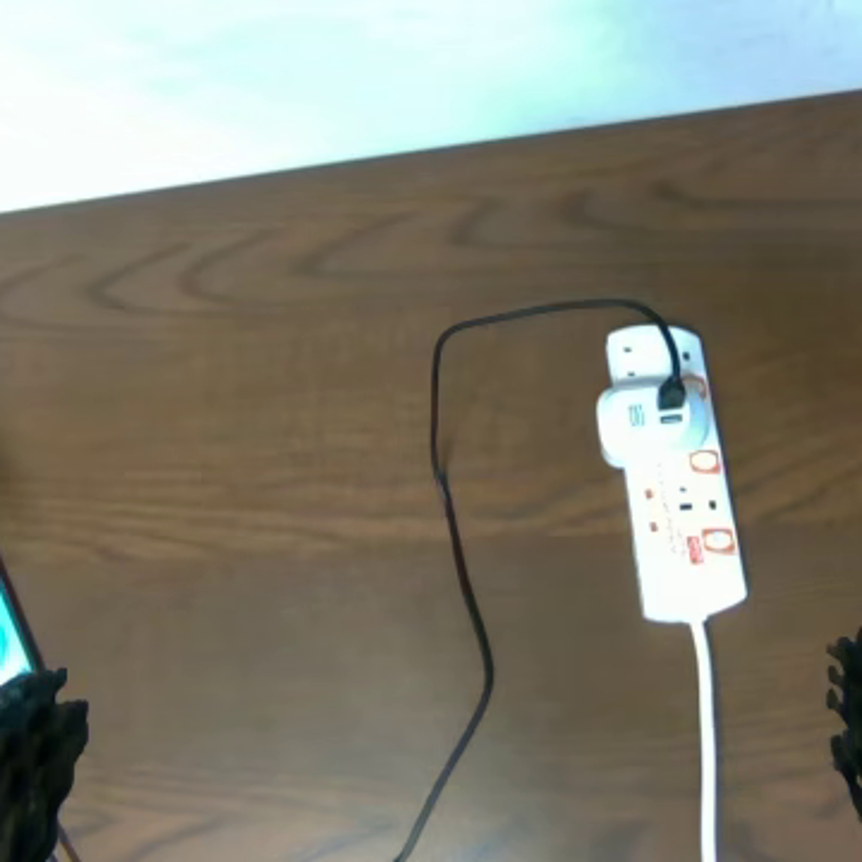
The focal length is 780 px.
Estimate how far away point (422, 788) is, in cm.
50.7
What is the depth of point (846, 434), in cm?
54.0
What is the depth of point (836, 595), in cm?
50.3
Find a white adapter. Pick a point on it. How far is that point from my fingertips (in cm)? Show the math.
Where the fingertips would meet: at (421, 712), depth ≈ 9.5 cm
White adapter: at (662, 446), depth ≈ 50.1 cm
Ahead = object depth - fingertip depth = 50.1 - 9.5 = 40.6 cm
Right of the fingertips ≈ 15.4 cm
Down from the fingertips ≈ -2.2 cm
Total distance = √(ahead² + right² + down²) = √(40.6² + 15.4² + (-2.2)²) = 43.5 cm
